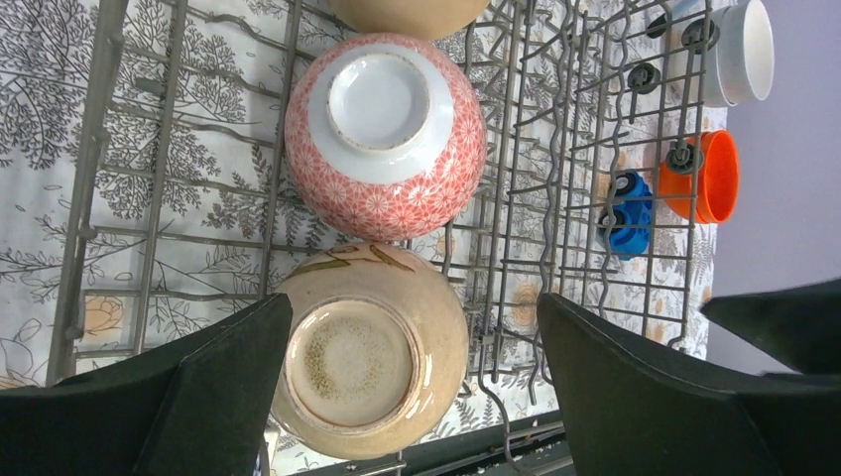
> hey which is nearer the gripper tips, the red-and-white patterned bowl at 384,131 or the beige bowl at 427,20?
the red-and-white patterned bowl
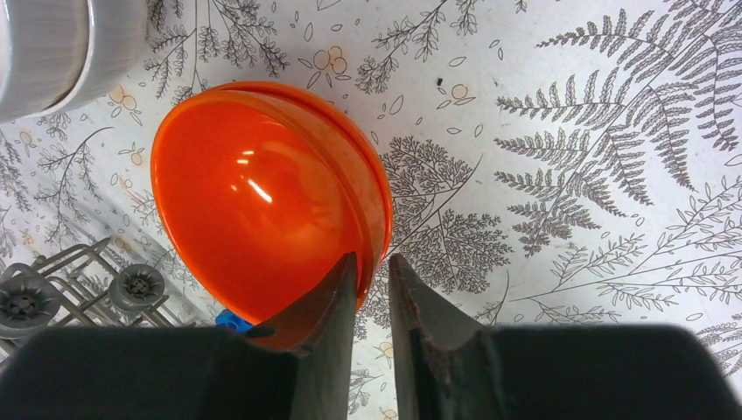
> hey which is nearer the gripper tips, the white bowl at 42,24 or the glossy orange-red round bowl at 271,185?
the glossy orange-red round bowl
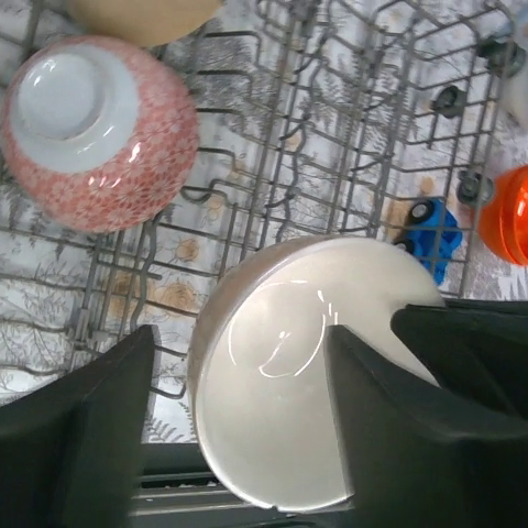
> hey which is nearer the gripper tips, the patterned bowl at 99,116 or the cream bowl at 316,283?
the cream bowl
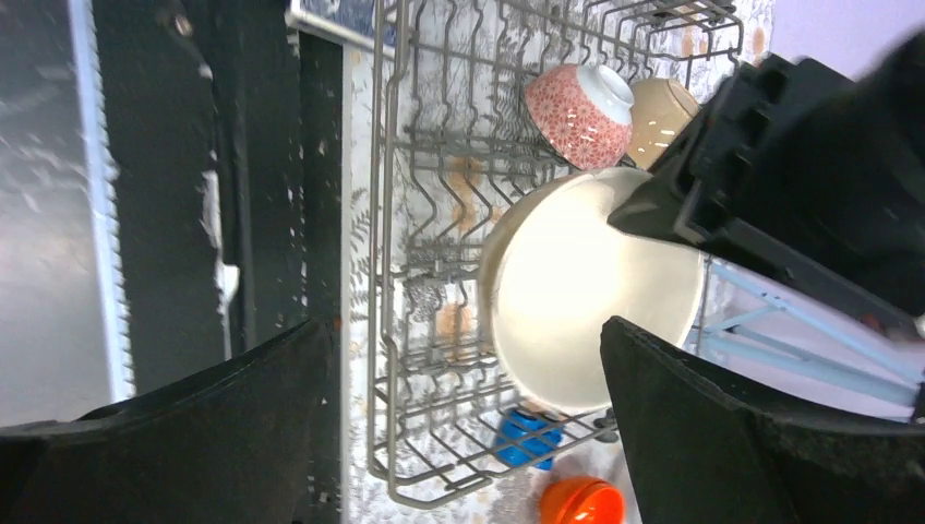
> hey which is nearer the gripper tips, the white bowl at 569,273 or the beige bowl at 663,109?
the white bowl
